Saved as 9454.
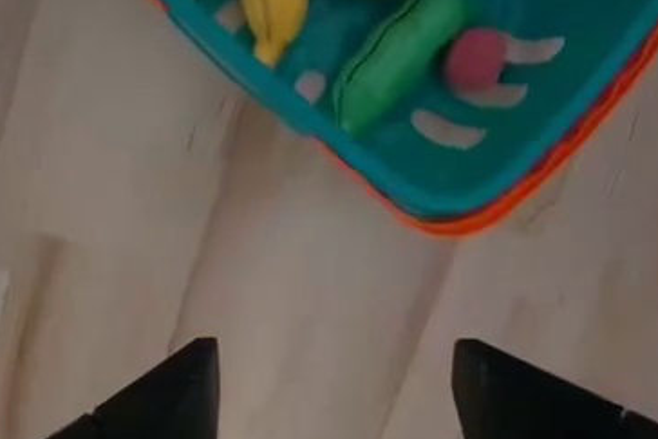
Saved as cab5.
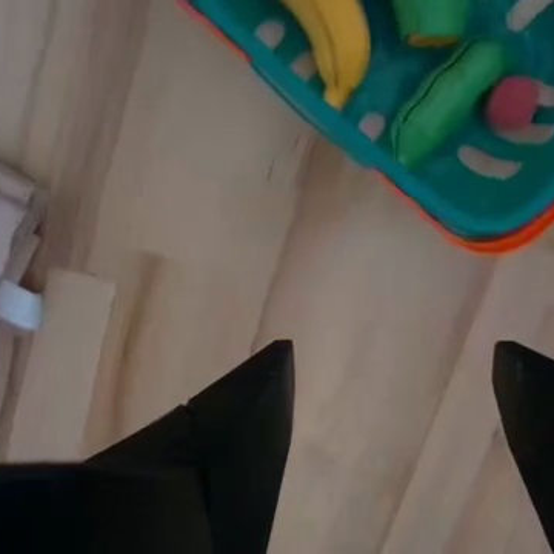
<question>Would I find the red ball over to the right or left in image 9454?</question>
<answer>right</answer>
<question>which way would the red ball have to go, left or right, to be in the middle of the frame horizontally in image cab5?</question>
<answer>left</answer>
